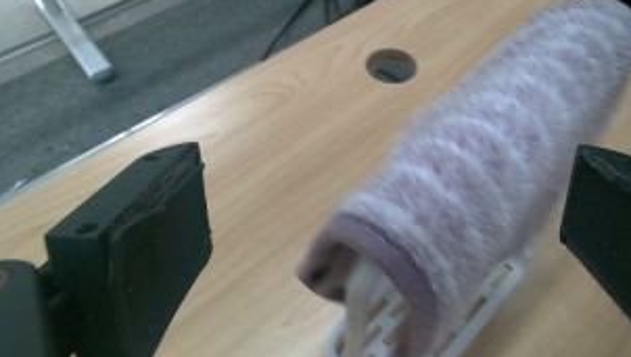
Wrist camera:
What is the depth value of point (483,78)?

Along the camera's viewing axis, point (483,78) is 14.8 centimetres out.

Say how much deeper point (136,7) sits than point (312,228).

Depth-wise, point (136,7) exceeds point (312,228) by 122.4 centimetres.

From this vantage point, how far off is point (281,282)?

The image puts point (281,282) at a depth of 31.1 centimetres.

